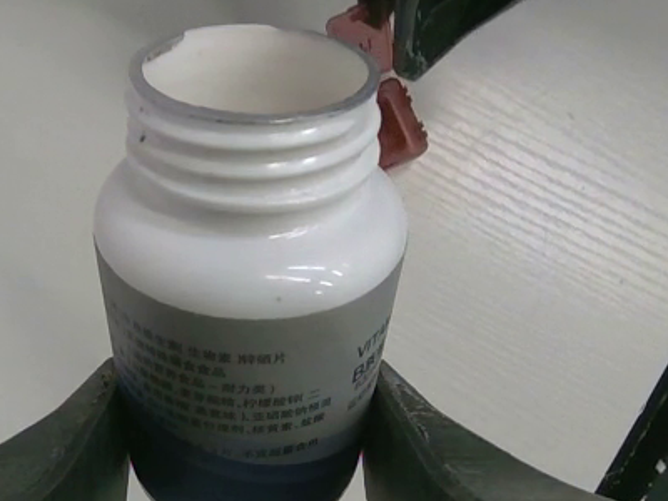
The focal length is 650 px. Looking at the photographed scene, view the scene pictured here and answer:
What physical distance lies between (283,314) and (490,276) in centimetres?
25.4

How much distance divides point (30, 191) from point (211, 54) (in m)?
0.250

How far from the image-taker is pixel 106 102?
1.063 feet

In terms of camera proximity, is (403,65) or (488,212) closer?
(403,65)

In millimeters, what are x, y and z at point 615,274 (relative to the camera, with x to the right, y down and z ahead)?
(137, 13, 336)

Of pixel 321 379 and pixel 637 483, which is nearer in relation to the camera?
pixel 321 379

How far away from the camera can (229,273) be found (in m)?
0.088

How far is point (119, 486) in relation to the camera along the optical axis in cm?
11.8

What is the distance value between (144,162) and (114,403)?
1.95 inches

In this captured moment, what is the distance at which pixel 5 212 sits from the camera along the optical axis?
0.316 metres

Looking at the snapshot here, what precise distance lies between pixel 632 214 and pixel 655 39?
87mm

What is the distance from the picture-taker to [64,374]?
0.312 m

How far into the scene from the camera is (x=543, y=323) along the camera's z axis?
331mm

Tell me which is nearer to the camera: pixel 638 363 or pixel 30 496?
pixel 30 496

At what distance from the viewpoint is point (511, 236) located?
33.3 centimetres

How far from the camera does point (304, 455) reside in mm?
112

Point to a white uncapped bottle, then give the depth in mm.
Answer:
[249,259], 89 mm

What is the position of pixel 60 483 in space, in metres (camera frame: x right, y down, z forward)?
(-0.036, 0.031, 0.081)

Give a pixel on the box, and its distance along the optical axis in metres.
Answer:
(399, 124), 0.310 metres
